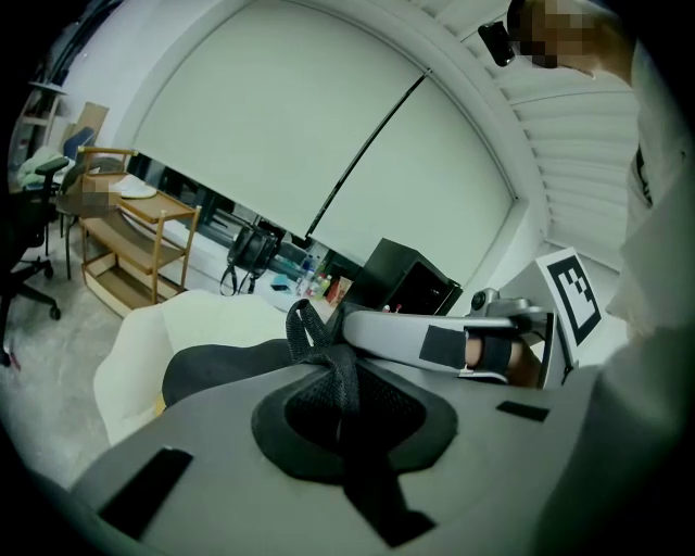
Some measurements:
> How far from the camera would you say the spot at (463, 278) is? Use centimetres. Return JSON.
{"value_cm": 155.4}
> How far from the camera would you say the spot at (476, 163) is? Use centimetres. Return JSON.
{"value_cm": 109.0}
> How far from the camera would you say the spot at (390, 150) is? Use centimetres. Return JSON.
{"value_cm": 93.3}
